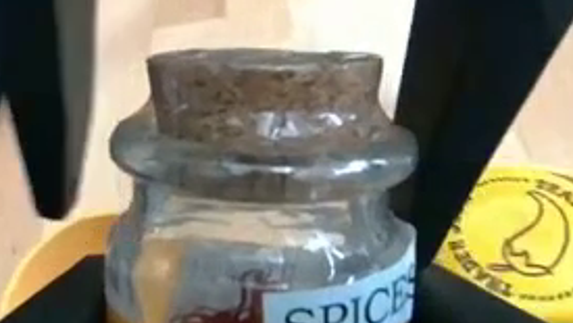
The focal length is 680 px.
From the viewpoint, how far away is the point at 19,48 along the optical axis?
91 mm

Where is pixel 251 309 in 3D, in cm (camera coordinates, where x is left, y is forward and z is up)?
(0.4, 8.0, -1.7)

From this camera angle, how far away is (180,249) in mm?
82

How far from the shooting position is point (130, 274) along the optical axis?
0.084 meters

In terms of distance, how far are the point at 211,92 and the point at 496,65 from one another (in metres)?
0.040

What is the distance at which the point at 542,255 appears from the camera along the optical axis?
6.96 inches

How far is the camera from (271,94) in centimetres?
8.2

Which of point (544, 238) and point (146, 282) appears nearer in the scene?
point (146, 282)

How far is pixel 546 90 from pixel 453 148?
0.948ft

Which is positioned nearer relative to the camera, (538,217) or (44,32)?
(44,32)

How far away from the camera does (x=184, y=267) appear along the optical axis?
0.266 ft

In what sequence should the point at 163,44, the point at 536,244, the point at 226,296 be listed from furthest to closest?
the point at 163,44, the point at 536,244, the point at 226,296

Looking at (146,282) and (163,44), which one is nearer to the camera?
(146,282)

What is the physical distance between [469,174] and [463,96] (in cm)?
1.2

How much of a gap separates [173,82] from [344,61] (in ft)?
0.070

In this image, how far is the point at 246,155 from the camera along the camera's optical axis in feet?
0.264

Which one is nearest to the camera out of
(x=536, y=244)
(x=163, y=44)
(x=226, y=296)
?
(x=226, y=296)

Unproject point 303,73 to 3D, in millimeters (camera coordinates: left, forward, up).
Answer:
(-2, 82, 10)

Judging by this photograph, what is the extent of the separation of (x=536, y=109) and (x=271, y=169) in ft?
1.014

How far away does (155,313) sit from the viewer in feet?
0.266

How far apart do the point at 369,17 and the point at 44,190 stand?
1.114 ft

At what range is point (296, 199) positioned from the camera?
0.081m

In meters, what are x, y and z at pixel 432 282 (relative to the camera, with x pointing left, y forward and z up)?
(-0.019, 0.095, -0.016)
